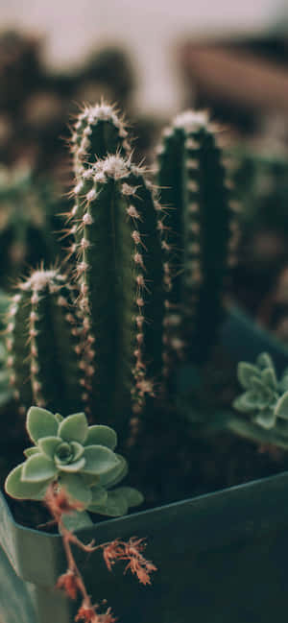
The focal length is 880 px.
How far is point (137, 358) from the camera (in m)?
0.340
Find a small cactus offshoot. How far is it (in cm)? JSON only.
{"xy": [46, 344], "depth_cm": 33.9}
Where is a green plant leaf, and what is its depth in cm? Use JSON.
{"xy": [24, 487], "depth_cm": 30.3}
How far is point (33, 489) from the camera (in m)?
0.303
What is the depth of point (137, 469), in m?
0.389
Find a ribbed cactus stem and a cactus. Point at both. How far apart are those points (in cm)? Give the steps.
Ribbed cactus stem: at (120, 283), depth ≈ 33.1 cm
Cactus: at (99, 286), depth ≈ 33.0 cm
Gap across the image ≈ 0.8 cm
Depth gap = 33.1 - 33.0 = 0.1 cm
Distance = √(gap across the image² + depth gap²) = √(0.8² + 0.1²) = 0.8 cm
